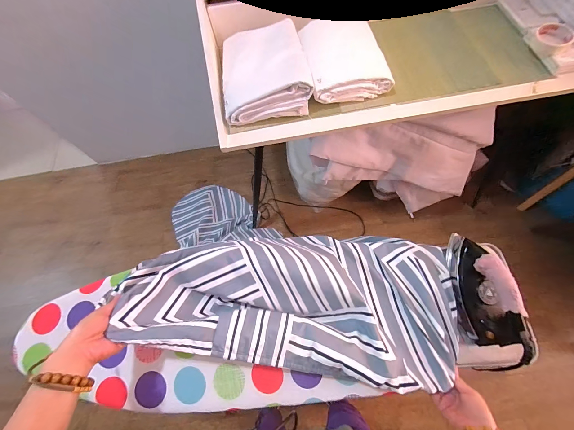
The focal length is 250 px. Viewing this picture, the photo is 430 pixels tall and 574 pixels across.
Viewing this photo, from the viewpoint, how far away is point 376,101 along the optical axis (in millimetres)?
680

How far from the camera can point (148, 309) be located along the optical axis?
0.472m

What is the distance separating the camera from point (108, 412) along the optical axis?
1.034m

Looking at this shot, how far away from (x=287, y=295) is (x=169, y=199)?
115.8 centimetres

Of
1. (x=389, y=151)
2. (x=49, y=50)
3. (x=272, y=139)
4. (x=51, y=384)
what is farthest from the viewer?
(x=49, y=50)

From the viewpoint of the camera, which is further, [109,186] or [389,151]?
[109,186]

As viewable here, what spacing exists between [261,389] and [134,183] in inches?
55.56

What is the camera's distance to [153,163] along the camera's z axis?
1551 millimetres

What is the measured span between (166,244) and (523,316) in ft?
4.586

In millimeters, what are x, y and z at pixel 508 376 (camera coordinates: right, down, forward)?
(880, 643, 1010)

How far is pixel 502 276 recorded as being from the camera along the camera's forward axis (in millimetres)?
473

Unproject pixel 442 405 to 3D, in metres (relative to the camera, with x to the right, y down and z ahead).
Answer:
(0.289, 0.353, 0.472)

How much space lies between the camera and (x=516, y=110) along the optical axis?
1.176 m

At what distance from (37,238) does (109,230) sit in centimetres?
33.7

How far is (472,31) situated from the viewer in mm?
735

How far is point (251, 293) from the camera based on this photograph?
0.518 metres

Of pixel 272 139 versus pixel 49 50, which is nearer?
pixel 272 139

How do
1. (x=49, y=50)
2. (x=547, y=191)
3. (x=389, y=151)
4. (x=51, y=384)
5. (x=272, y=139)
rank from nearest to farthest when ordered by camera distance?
(x=51, y=384) → (x=272, y=139) → (x=389, y=151) → (x=547, y=191) → (x=49, y=50)

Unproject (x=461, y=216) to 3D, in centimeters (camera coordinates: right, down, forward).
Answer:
(80.8, 0.7, 117.5)

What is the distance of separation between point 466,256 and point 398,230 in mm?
796

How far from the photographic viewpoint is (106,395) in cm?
49.3

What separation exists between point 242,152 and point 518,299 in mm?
1322

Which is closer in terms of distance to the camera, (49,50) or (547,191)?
(547,191)
